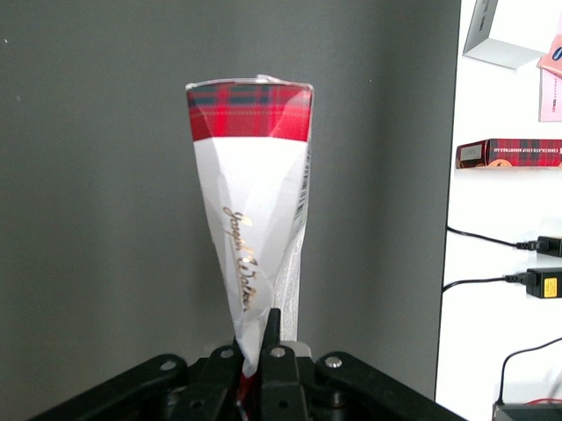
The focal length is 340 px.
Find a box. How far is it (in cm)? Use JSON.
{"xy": [490, 153], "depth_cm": 47.7}
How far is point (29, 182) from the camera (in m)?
0.520
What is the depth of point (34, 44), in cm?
50.6
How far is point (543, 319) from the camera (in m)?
0.582
